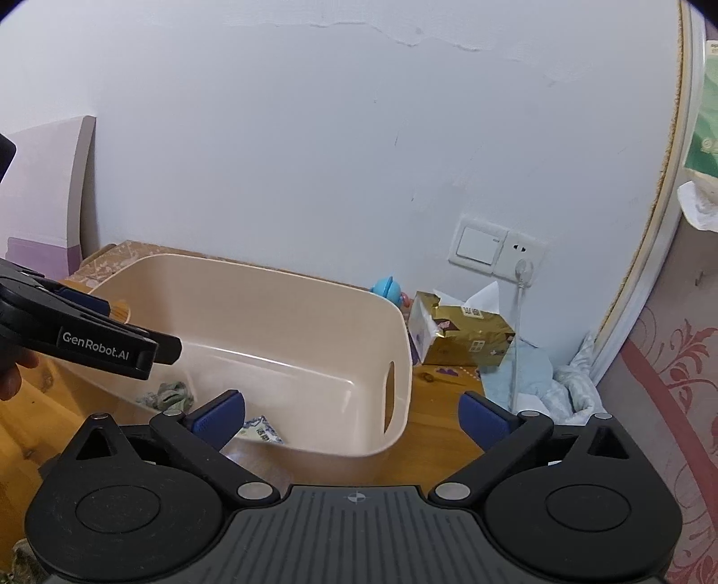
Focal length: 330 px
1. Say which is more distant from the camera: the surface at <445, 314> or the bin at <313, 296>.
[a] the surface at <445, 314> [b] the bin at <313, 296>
[a]
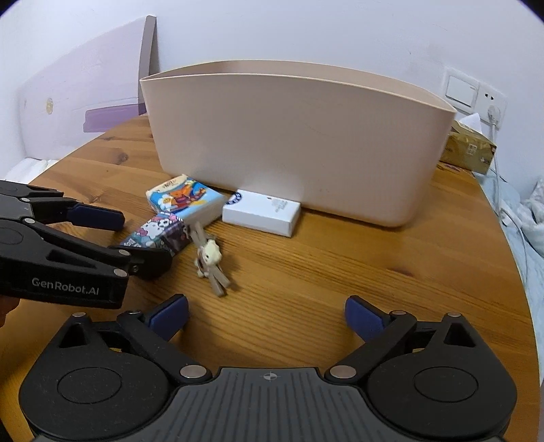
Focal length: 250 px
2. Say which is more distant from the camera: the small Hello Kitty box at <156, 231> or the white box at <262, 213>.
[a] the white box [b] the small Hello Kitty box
[a]
